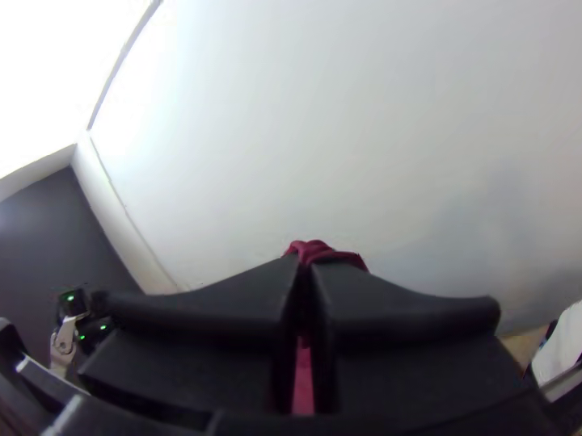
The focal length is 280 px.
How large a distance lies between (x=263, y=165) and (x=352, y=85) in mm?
302

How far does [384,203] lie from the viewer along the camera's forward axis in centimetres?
58.5

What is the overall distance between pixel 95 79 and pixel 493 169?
1394 mm

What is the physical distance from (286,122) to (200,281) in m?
0.814

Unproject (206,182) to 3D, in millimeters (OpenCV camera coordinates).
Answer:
(-258, -103, 814)

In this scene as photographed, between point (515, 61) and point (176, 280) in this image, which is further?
point (176, 280)

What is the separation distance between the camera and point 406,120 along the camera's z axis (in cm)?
47.8

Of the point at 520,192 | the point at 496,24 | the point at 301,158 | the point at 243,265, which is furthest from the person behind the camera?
the point at 243,265

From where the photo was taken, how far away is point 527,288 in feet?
1.641

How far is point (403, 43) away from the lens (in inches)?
15.98

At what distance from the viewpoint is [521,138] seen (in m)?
0.378

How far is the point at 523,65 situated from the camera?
1.021 feet

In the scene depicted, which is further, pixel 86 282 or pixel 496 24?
pixel 86 282

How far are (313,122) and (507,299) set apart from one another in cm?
67.2

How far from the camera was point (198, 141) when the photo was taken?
2.466 ft

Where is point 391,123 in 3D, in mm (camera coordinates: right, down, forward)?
(197, -183, 494)

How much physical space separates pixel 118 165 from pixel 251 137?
0.781 m

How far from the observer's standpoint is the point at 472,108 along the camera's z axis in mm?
404

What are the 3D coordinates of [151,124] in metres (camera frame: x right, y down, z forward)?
(-0.480, -0.302, 0.820)

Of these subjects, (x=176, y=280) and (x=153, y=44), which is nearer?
(x=153, y=44)

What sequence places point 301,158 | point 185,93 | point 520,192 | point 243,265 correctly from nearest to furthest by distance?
point 520,192 < point 301,158 < point 185,93 < point 243,265

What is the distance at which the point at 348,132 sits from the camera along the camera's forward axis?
0.545 metres

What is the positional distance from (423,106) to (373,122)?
109 mm
